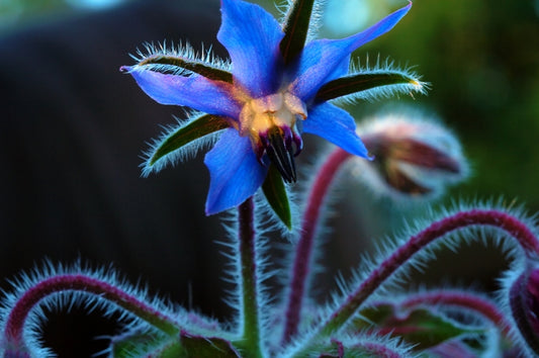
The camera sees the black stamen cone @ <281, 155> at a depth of 10cm.
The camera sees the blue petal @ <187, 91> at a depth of 9cm.
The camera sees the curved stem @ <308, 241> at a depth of 13cm.
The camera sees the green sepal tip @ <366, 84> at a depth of 10cm.
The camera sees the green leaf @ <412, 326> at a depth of 12cm.
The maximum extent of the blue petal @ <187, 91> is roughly 1cm.
